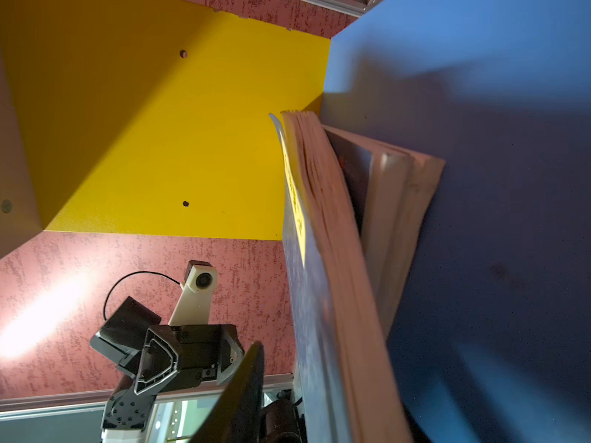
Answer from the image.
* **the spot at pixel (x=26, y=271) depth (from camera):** 60.6 cm
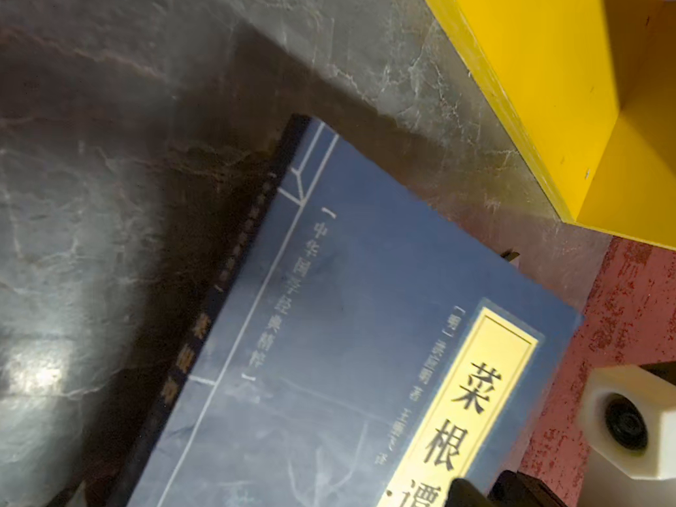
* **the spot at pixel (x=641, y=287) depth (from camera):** 77.8 cm
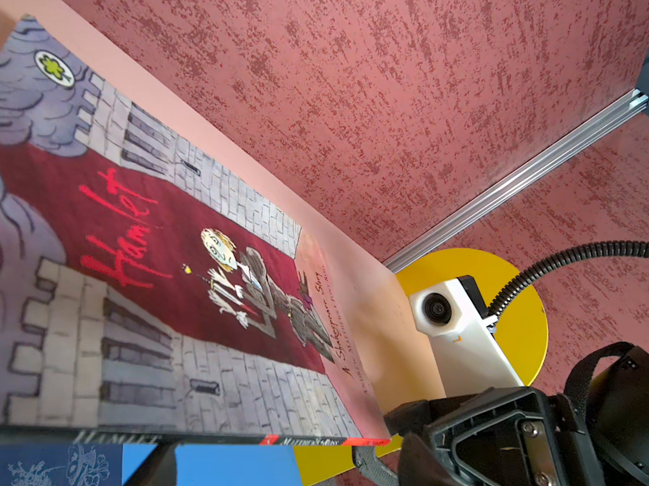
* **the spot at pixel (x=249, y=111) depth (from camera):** 45.3 cm
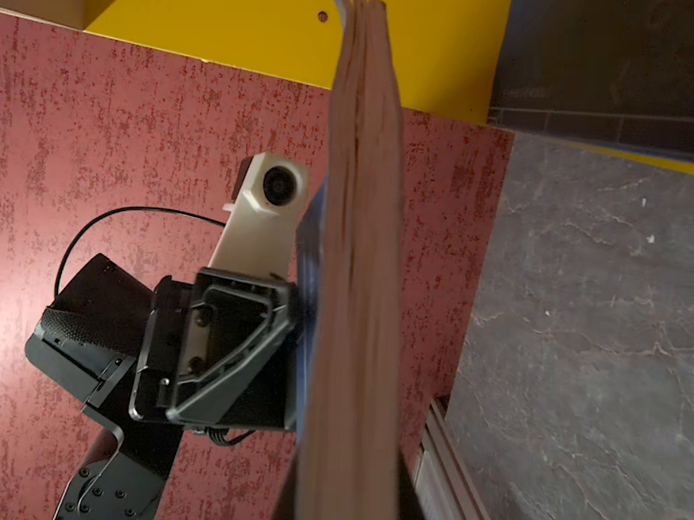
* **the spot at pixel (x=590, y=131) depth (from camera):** 17.9 cm
